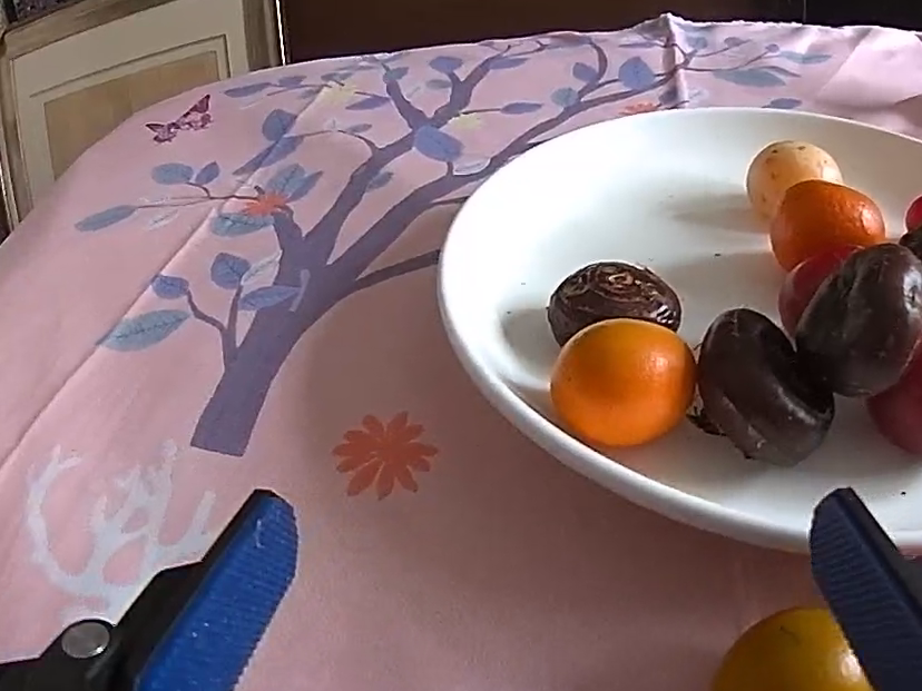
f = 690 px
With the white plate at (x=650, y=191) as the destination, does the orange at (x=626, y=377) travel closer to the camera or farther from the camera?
farther
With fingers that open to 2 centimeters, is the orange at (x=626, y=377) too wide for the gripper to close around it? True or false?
true
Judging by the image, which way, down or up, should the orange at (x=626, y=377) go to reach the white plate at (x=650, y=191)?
up
